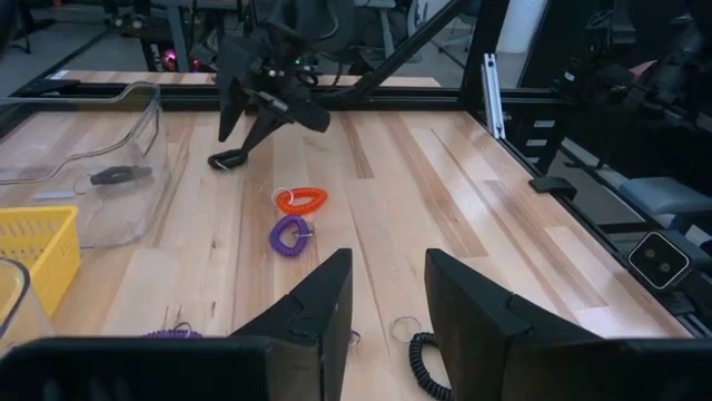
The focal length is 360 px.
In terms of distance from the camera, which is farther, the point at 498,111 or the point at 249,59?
the point at 498,111

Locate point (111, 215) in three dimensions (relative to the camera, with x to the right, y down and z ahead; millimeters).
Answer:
(-267, 13, 387)

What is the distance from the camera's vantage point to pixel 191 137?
0.535 m

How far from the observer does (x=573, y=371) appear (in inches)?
1.76

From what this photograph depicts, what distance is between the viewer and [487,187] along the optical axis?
0.490 metres

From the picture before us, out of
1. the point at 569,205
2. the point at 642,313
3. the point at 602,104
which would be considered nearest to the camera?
the point at 642,313

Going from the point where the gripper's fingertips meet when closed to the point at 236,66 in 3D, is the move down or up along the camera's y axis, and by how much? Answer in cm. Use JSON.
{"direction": "up", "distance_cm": 16.6}

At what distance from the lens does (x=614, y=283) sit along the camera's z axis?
36.6 centimetres

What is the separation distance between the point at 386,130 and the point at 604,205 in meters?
1.937

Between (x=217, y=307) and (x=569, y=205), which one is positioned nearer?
(x=217, y=307)

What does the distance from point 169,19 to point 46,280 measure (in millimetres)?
1757

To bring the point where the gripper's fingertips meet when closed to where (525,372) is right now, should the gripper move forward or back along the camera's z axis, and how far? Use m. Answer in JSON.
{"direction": "back", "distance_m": 0.055}

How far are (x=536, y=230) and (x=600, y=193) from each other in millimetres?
2070

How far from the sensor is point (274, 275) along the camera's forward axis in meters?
0.341

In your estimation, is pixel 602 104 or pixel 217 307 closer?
pixel 217 307

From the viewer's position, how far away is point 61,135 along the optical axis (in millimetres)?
509

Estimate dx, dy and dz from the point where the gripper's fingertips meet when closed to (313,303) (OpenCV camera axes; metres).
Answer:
(-0.019, 0.000, -0.040)

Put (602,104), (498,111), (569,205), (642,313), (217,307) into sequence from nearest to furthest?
(217,307) < (642,313) < (569,205) < (498,111) < (602,104)

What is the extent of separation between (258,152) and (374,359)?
342 mm

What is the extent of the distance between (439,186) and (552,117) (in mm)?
405

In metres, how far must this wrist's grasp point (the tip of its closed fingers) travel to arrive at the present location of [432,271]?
0.015

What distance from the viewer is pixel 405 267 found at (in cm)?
36.2

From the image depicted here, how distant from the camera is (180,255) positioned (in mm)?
350

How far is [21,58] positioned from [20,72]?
0.384 metres

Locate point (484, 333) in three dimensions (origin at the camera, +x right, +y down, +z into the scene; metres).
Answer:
(0.024, 0.025, 0.068)

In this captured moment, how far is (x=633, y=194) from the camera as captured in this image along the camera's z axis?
711 mm

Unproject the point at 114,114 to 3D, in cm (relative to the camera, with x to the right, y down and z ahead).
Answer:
(-39.2, -14.3, 57.3)
